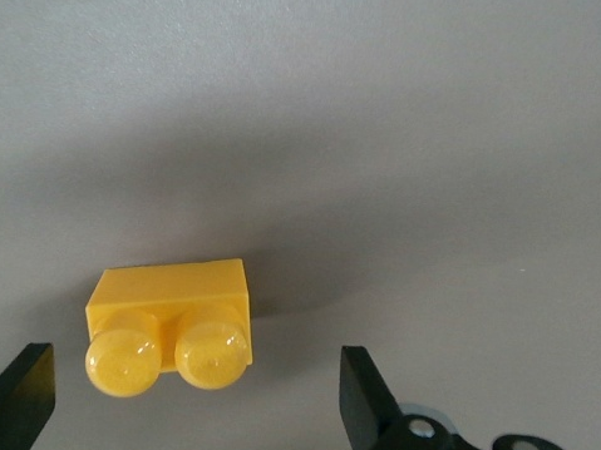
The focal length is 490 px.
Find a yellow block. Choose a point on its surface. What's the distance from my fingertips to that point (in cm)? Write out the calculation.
Where the fingertips would meet: pixel (199, 357), depth ~ 16.4 cm
Yellow block: pixel (171, 317), depth ~ 18.1 cm
Forward = object depth - fingertip depth = 18.1 - 16.4 = 1.7 cm
Right of the fingertips ~ -1.1 cm
Down from the fingertips ~ -0.9 cm
Straight-line distance = sqrt(forward**2 + right**2 + down**2) = sqrt(1.7**2 + (-1.1)**2 + (-0.9)**2) = 2.2 cm
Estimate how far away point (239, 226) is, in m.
0.217
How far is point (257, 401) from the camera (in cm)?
23.3
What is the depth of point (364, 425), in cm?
12.1
